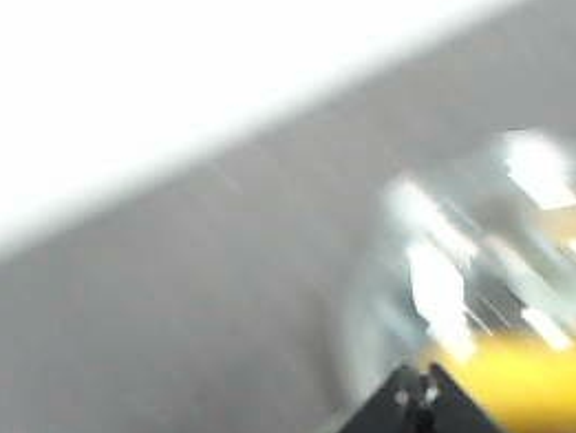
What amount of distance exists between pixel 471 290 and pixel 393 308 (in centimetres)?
5.9

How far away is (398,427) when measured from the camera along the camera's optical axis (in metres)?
0.108

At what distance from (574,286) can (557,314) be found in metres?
0.016

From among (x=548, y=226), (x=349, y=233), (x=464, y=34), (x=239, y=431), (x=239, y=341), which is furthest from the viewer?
(x=464, y=34)

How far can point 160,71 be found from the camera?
2.687 ft

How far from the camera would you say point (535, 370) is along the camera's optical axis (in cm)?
52.0

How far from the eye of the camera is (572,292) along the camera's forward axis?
0.449m

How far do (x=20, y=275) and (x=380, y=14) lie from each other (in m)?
0.381

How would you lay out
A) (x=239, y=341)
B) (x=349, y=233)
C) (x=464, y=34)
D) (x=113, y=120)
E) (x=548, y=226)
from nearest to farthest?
1. (x=548, y=226)
2. (x=239, y=341)
3. (x=349, y=233)
4. (x=113, y=120)
5. (x=464, y=34)

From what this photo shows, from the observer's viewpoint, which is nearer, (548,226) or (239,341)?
(548,226)

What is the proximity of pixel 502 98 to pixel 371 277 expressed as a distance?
36.0cm

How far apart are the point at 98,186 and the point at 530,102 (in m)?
0.362

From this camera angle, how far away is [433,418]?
0.366 ft

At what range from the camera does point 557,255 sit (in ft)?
1.436

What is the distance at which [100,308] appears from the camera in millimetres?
741

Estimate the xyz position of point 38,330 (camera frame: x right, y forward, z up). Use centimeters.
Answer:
(-17.3, 73.6, -8.0)

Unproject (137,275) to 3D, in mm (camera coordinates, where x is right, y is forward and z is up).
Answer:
(-109, 759, -43)

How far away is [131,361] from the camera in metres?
0.698

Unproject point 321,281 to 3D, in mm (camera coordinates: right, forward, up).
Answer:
(24, 717, -47)

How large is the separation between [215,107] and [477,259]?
1.246 ft

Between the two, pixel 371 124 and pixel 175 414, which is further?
pixel 371 124

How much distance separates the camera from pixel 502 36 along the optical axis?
0.890 metres
